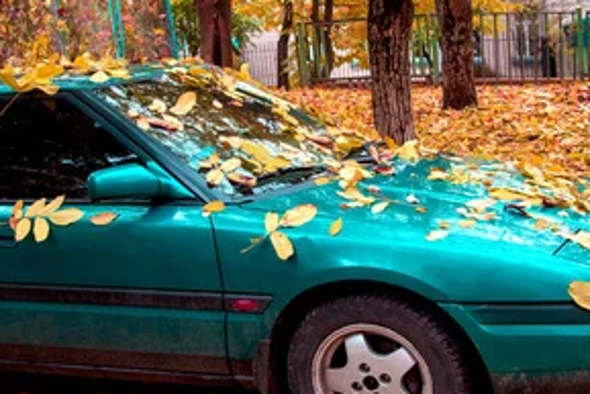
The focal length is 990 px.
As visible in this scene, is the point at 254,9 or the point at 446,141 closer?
the point at 446,141

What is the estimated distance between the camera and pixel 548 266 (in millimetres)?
3507

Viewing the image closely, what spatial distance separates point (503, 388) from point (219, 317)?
110 centimetres

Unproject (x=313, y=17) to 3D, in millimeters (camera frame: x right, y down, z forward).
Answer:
(461, -4552, 24997)

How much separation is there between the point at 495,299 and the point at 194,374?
4.18 ft

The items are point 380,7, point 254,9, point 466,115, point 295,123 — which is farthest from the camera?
point 254,9

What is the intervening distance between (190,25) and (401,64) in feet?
91.0

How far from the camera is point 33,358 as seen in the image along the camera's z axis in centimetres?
427

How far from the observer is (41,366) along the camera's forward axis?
4.28 meters

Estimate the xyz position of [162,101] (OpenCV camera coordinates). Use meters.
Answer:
(-0.60, -0.43, 4.41)

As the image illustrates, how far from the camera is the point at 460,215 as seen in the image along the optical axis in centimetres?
380

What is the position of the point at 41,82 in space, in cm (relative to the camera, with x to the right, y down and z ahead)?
(-110, -50, 427)

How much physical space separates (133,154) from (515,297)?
163 centimetres

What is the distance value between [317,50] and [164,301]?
56.7 ft

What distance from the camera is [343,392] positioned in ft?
12.2

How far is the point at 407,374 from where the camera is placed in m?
3.65

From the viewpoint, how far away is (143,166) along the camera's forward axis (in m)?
4.01

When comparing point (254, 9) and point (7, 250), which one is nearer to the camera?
point (7, 250)

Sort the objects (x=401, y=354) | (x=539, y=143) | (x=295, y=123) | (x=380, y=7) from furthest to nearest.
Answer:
(x=539, y=143) > (x=380, y=7) > (x=295, y=123) > (x=401, y=354)

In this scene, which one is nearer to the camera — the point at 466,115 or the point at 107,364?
the point at 107,364

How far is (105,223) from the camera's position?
396 cm

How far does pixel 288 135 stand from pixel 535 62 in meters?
15.7

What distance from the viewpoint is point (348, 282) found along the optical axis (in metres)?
3.70
